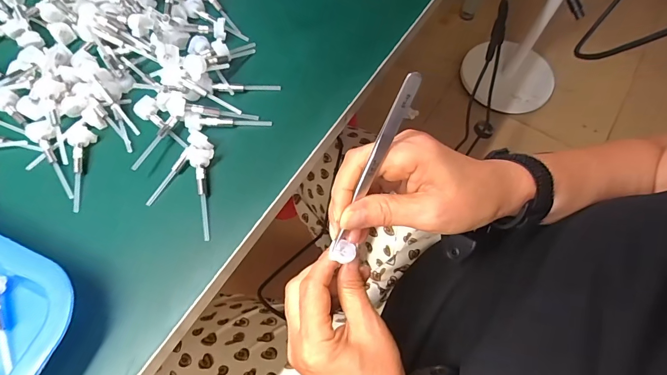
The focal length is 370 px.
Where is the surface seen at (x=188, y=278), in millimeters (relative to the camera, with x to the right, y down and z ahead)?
(-98, 62, 252)

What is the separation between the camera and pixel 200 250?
26.0 cm

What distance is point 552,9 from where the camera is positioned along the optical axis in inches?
40.84

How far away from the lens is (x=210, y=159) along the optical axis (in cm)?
28.4

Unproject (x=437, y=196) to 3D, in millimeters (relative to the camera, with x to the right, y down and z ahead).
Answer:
(67, 6, 239)

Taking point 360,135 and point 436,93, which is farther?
point 436,93

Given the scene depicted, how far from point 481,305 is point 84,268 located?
30.2 centimetres

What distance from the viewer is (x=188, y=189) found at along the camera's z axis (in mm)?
278

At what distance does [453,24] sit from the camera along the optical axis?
1.319 m

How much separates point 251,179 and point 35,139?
0.564ft

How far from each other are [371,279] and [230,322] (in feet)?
0.644

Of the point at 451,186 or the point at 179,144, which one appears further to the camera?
the point at 179,144

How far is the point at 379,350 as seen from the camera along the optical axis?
9.76 inches

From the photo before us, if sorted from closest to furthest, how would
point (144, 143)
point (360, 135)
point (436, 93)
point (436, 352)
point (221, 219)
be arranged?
1. point (221, 219)
2. point (144, 143)
3. point (436, 352)
4. point (360, 135)
5. point (436, 93)

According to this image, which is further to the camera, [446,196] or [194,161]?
[194,161]

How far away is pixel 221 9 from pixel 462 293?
13.83 inches

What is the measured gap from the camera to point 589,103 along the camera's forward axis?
1.166 metres

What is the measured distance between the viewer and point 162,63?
0.307 metres

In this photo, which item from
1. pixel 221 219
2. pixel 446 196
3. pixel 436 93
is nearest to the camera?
pixel 446 196

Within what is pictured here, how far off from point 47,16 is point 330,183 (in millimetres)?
381

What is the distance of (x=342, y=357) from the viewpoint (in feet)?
0.778

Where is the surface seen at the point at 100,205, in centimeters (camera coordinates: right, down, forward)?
(-17.2, 1.4, 27.4)

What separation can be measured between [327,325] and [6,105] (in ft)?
1.037
